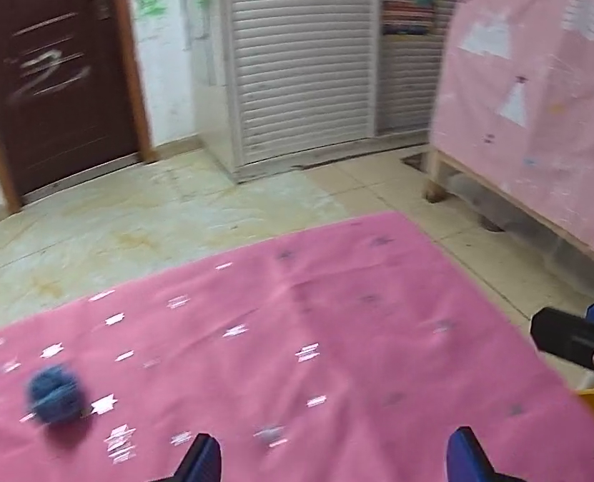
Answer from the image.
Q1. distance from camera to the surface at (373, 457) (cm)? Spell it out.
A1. nineteen centimetres

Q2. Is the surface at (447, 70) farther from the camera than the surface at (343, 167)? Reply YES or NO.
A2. NO

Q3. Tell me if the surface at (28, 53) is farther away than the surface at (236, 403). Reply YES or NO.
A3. YES

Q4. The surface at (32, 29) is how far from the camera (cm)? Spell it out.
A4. one hundred seventy-six centimetres

